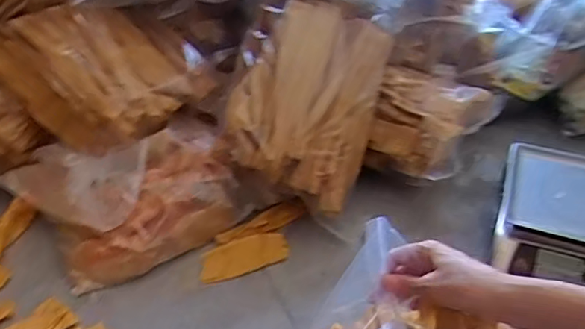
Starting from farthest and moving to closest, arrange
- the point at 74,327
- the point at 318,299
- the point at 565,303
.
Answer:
the point at 318,299, the point at 74,327, the point at 565,303

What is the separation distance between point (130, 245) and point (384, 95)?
60.5 cm

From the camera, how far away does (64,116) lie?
102.7 centimetres

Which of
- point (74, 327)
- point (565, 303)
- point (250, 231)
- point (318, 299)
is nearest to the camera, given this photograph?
point (565, 303)

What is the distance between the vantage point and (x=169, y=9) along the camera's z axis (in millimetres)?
1204

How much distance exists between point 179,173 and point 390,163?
43.6 centimetres

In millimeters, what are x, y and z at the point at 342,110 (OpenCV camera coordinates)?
(100, -109, 1083)

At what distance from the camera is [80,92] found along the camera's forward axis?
102.7 centimetres

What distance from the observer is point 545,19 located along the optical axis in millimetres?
1262

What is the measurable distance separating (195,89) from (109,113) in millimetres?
194

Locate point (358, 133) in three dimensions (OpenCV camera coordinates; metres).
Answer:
(0.135, -0.063, 1.108)

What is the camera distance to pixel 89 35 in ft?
3.694

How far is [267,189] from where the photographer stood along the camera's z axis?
106.7 centimetres

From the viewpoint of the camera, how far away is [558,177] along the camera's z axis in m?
1.028

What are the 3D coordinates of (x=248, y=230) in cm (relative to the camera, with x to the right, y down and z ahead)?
(-8.9, 13.5, 108.3)

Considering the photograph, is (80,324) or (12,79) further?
(12,79)

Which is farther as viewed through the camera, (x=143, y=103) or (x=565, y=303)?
(x=143, y=103)

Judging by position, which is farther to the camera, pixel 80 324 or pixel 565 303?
pixel 80 324

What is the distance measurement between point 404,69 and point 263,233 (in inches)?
19.32

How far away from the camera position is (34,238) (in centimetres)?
106.0

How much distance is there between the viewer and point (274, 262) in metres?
1.028

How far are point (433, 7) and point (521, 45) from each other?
0.247 meters

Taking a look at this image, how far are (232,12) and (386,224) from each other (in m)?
0.927
